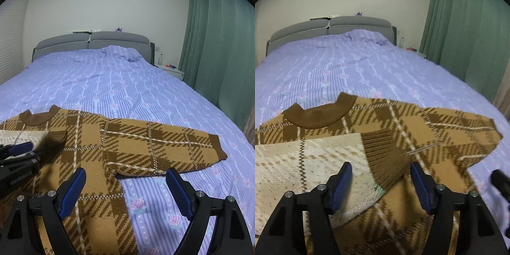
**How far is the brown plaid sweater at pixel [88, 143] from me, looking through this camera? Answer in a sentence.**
I'd estimate 22.0 centimeters.

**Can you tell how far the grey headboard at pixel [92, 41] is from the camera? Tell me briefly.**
131.2 centimeters.

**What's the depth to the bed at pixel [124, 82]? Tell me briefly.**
About 50.3 centimeters.

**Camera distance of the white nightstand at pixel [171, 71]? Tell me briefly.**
Roughly 171.2 centimeters from the viewpoint.

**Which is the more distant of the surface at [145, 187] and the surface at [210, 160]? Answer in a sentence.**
The surface at [210, 160], it's more distant.

